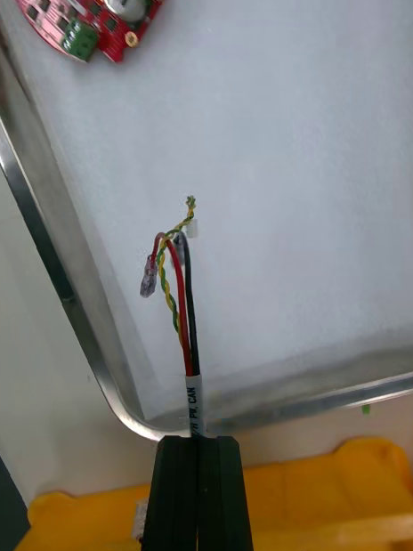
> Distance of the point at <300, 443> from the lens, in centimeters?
24.7 cm
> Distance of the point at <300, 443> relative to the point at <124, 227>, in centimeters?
19.1 cm
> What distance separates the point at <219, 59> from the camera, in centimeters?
18.6 cm
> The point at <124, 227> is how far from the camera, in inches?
8.4 in
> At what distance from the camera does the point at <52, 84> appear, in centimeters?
19.7 cm
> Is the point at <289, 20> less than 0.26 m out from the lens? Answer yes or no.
Yes
